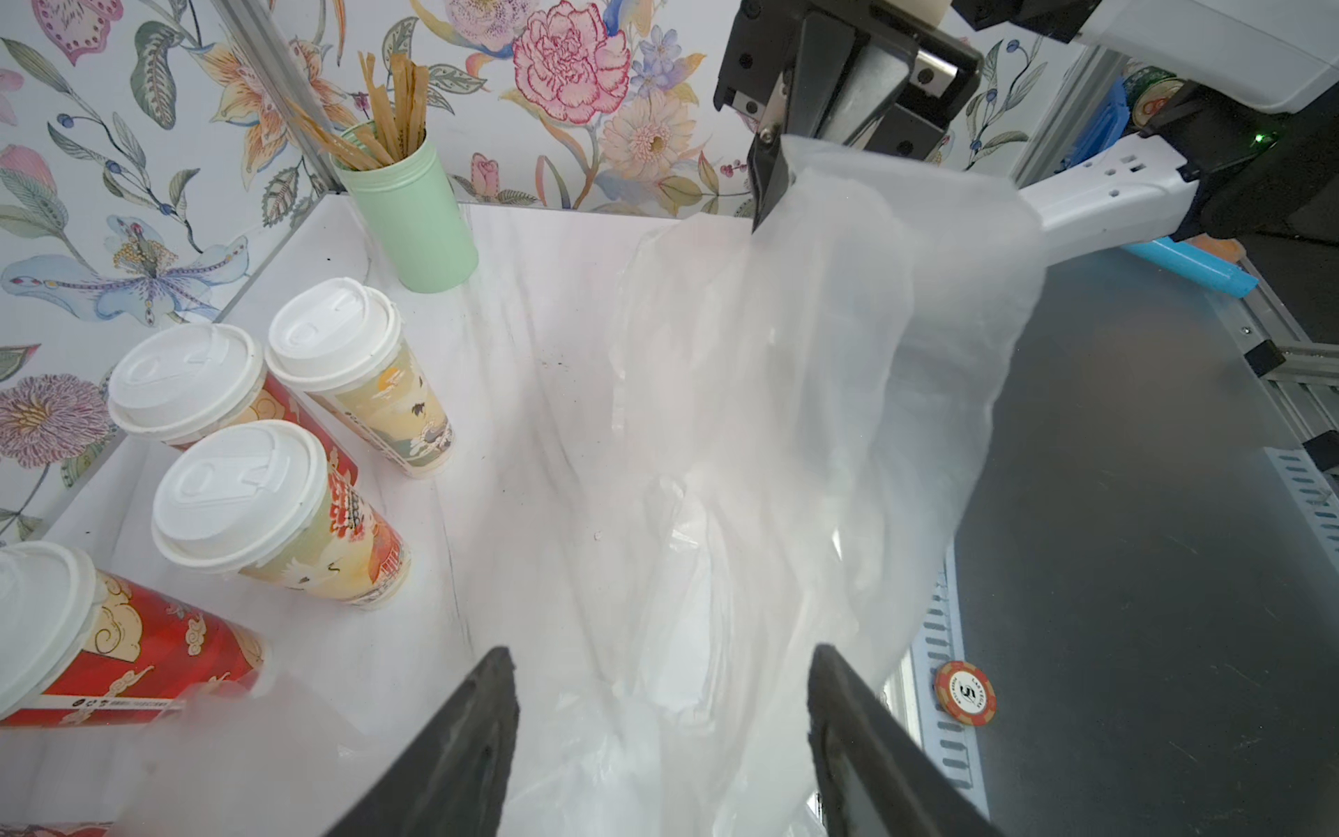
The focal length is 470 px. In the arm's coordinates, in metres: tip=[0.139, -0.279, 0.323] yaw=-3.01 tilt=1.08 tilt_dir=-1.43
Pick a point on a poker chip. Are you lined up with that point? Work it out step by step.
Poker chip: at (964, 695)
Going straight down, the gripper lands at: (674, 736)
Error right in the picture: about 0.223 m
Error up in the picture: about 0.023 m
Picture right, in the arm's axes = (cos(yaw), sin(yaw)) = (cos(-3.01), sin(-3.01)) = (-0.991, -0.131)
Picture up, in the arm's axes = (-sin(yaw), cos(yaw)) = (0.131, -0.991)
Move = error right * picture right + error up * picture up = 0.223 * (-0.991, -0.131) + 0.023 * (0.131, -0.991) = (-0.218, -0.052) m
New position = tip + move = (0.139, -0.279) + (-0.218, -0.052) = (-0.079, -0.331) m
Distance to move = sqrt((-0.218)^2 + (-0.052)^2) = 0.224 m
Lined up (within 0.02 m)? 0.224 >= 0.02, so no
